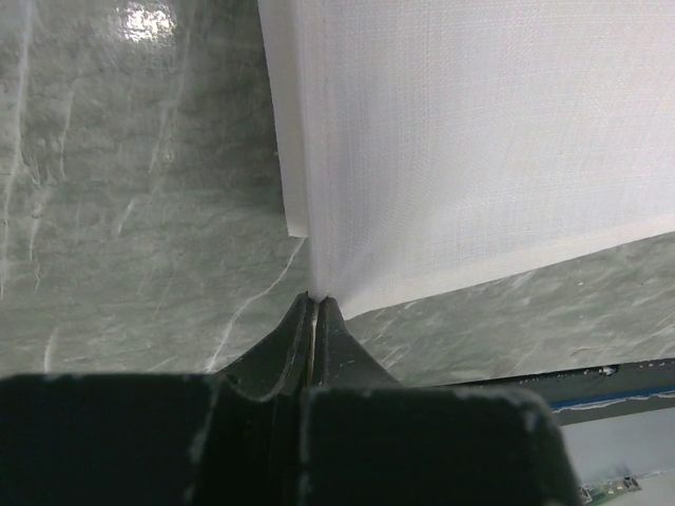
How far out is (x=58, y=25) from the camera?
0.107m

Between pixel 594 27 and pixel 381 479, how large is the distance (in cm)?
16.2

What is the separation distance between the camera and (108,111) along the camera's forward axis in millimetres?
125

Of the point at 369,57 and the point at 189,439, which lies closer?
the point at 189,439

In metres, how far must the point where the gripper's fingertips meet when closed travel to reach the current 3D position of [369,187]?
0.046

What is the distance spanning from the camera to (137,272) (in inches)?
6.91

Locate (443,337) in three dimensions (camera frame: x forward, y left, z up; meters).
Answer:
(0.266, -0.069, -0.053)

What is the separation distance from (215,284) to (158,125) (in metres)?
0.080

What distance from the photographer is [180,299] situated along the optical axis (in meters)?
0.193

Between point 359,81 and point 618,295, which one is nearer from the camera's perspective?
point 359,81

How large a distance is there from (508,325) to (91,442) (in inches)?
10.87

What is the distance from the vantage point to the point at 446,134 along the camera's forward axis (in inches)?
5.75

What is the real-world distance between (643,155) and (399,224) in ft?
0.358

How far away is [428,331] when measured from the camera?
0.257 m

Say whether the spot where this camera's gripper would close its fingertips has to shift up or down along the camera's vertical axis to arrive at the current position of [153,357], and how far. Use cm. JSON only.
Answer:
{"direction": "down", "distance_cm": 3.8}

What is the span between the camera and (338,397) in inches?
1.30

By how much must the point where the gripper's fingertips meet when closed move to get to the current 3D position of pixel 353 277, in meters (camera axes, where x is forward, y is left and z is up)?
(0.014, -0.013, 0.009)

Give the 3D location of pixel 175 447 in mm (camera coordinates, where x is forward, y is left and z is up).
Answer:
(31, 12, -14)

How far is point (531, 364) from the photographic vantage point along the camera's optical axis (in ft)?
1.064

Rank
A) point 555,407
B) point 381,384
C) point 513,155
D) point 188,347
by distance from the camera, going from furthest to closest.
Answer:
point 555,407
point 188,347
point 513,155
point 381,384

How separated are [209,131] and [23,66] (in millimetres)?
51

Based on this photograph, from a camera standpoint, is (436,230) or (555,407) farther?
(555,407)

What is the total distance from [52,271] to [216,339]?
0.085m

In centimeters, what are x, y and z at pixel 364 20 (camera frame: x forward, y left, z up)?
(11.9, -0.8, 6.8)

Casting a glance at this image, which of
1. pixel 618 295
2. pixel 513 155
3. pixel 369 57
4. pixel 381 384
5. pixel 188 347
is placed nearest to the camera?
pixel 381 384

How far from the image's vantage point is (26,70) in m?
0.113

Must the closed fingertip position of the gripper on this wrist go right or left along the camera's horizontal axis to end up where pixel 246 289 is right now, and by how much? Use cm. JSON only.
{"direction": "left", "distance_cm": 3.7}
